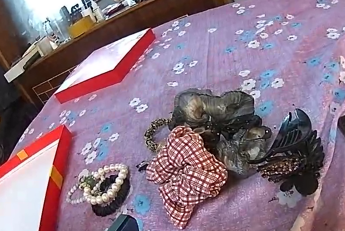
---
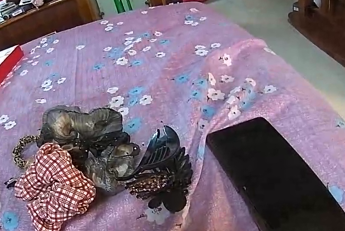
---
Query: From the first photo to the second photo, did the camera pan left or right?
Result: right
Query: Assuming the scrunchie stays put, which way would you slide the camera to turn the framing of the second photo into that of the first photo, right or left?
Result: left
